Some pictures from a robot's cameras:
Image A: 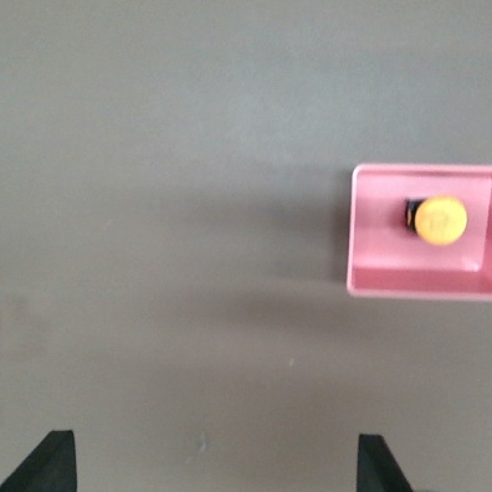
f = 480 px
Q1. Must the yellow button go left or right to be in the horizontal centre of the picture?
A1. left

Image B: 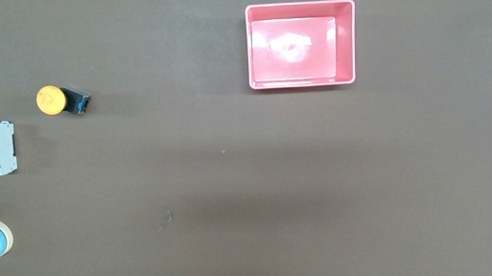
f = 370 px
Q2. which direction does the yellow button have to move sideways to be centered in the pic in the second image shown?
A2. right

